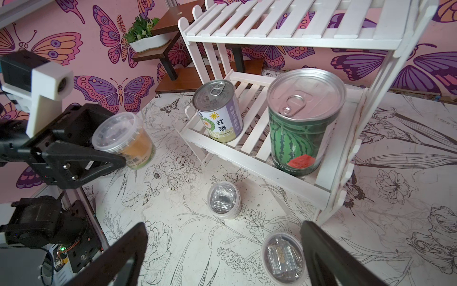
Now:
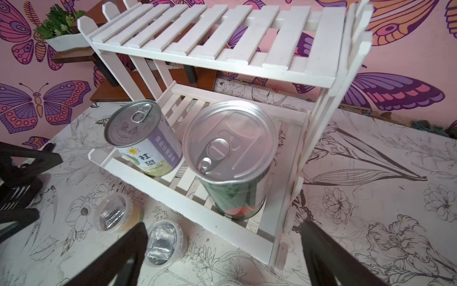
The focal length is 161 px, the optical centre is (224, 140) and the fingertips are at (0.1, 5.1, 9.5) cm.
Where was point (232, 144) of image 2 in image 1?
[306, 99]
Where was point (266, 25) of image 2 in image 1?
[333, 7]
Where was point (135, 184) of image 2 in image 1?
[207, 146]
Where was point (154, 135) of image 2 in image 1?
[229, 105]
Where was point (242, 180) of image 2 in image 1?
[317, 119]
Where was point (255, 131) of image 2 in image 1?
[324, 89]
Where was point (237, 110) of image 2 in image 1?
[308, 76]
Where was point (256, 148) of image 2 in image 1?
[326, 100]
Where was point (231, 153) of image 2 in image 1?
[306, 104]
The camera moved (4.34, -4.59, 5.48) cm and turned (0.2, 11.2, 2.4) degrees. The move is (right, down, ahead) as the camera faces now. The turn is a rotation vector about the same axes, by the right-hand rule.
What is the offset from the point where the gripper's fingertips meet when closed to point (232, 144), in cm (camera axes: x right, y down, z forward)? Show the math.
Same point in image 1: (306, 99)
Lens distortion: small, but non-square pixels can throw off triangulation
Depth by eye ≈ 12.6 cm
Right of the camera = (x - centre x) · depth / focal length = (232 - 224) · 12.6 / 161 = 0.6 cm
Down from the camera = (y - centre y) · depth / focal length = (144 - 140) · 12.6 / 161 = 0.3 cm
Offset = (right, down, depth) - fingertips = (0.6, 0.3, 12.6) - (0.1, 5.1, 9.5) = (0.5, -4.8, 3.1) cm
Would the fingertips close on that exact spot? no
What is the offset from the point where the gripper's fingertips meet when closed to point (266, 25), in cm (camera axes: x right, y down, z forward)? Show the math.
Same point in image 1: (333, 7)
Lens distortion: small, but non-square pixels can throw off triangulation
Depth by eye ≈ 15.6 cm
Right of the camera ≈ 4.1 cm
Down from the camera ≈ -10.4 cm
Offset = (right, down, depth) - fingertips = (4.1, -10.4, 15.6) - (0.1, 5.1, 9.5) = (4.0, -15.5, 6.1) cm
Would the fingertips close on that exact spot? no
